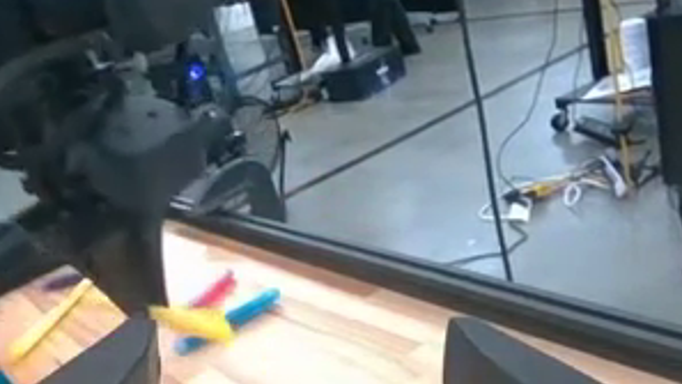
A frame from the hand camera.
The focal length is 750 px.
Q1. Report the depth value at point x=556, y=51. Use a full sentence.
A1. Point x=556, y=51 sits 401.5 cm from the camera.

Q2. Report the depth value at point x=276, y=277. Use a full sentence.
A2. Point x=276, y=277 sits 59.7 cm from the camera.

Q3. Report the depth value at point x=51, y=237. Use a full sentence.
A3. Point x=51, y=237 sits 35.8 cm from the camera.

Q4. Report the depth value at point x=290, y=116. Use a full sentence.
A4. Point x=290, y=116 sits 465.7 cm from the camera.

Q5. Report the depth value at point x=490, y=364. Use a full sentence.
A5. Point x=490, y=364 sits 9.2 cm from the camera.

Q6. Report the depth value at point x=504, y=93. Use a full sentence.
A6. Point x=504, y=93 sits 379.0 cm from the camera.

